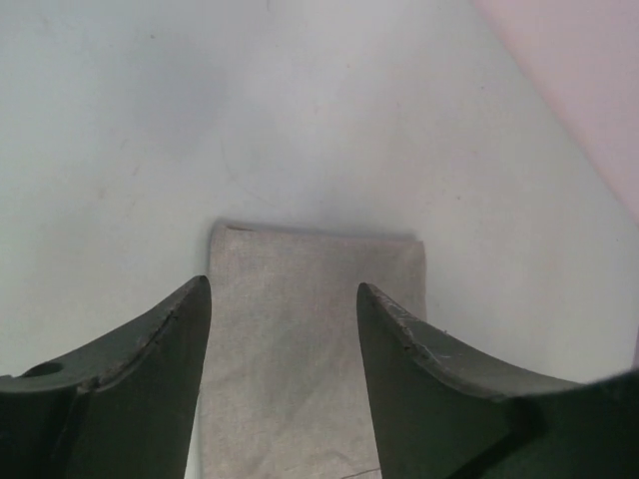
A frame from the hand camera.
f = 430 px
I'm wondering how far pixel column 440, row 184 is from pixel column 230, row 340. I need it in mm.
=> Roughly 318 millimeters.
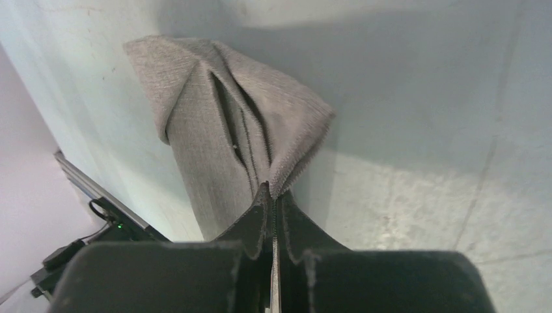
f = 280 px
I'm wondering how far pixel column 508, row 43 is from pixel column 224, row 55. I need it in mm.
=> Roughly 124 millimeters.
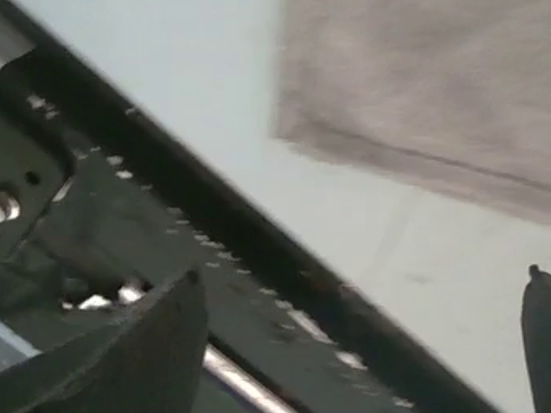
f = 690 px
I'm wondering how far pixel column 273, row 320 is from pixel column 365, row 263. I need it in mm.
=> Roughly 52 millimeters.
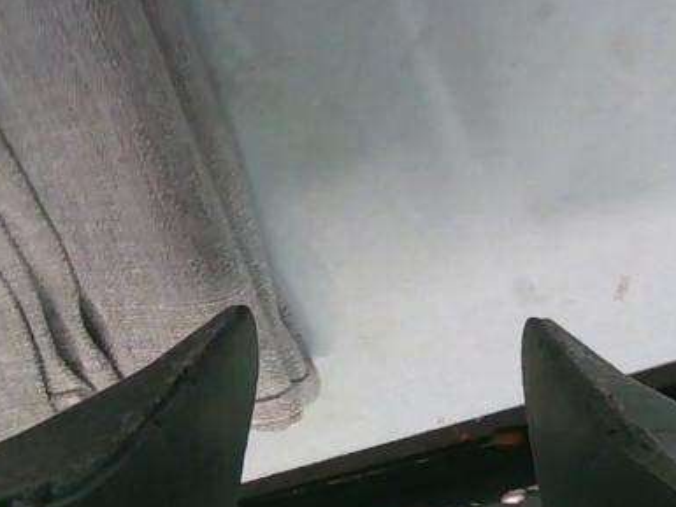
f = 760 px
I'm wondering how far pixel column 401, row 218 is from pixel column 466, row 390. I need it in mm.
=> Roughly 53 millimeters.
